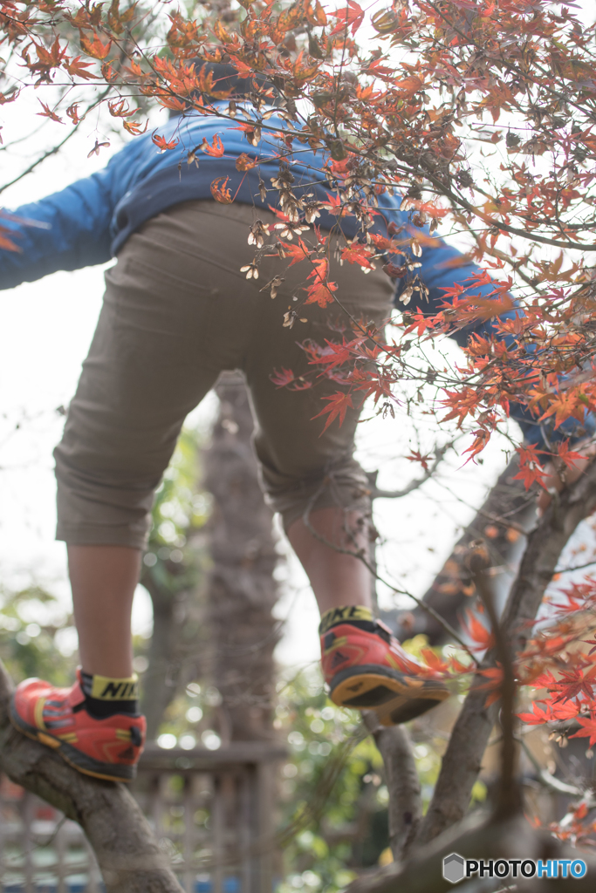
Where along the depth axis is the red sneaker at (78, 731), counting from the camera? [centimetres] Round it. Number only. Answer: 164
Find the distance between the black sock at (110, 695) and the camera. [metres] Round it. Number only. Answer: 1.64
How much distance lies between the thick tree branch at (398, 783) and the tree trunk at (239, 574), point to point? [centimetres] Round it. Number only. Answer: 247
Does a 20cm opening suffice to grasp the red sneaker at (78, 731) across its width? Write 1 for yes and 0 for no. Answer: 1
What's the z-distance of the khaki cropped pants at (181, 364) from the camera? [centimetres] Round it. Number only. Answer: 150
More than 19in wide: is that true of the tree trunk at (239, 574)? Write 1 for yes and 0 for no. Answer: 0
